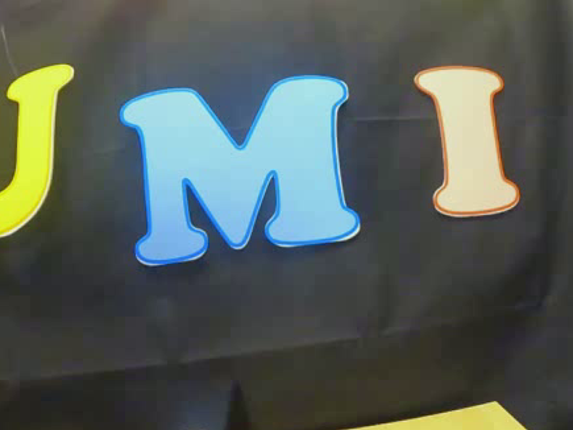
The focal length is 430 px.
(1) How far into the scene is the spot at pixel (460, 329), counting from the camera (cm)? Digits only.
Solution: 59.2
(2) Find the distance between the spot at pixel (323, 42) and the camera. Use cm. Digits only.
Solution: 60.7
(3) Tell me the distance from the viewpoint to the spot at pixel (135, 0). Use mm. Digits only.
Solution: 599
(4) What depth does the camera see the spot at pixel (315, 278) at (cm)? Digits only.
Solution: 59.0
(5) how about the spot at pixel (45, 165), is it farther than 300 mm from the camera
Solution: Yes.
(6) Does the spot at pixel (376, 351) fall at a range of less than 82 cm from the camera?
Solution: Yes.
